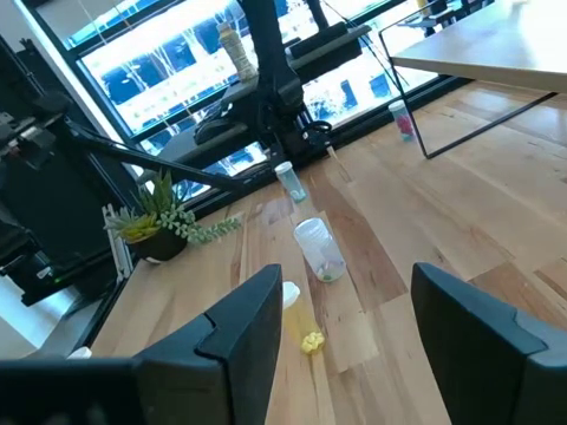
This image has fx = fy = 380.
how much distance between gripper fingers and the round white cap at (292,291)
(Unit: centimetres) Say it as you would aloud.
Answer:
Twenty centimetres
